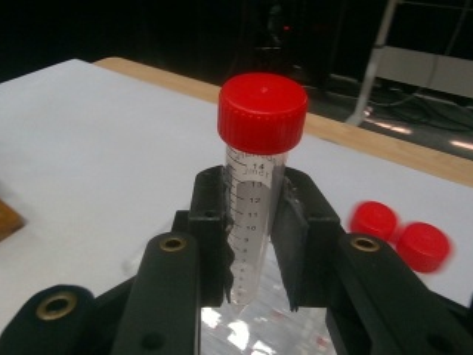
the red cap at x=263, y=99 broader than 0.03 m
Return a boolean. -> False
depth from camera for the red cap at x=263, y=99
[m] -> 0.064 m.
